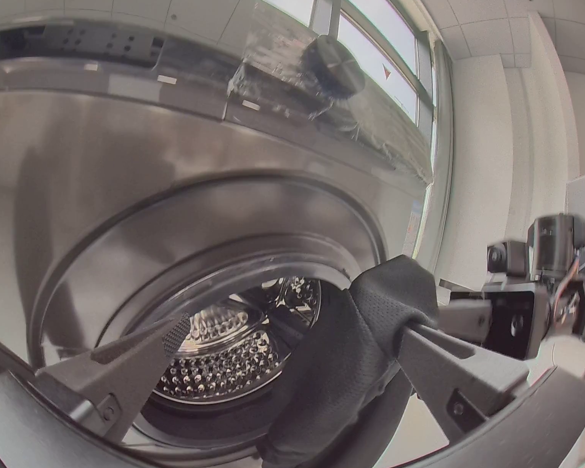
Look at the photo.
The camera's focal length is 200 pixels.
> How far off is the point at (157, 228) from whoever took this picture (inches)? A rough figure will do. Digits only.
4
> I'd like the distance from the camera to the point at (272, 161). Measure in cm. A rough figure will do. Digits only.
14
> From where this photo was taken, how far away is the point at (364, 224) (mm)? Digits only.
241
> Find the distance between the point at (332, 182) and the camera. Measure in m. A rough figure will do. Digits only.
0.18
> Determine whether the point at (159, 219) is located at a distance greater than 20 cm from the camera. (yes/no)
No
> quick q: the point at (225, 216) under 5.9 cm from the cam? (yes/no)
No
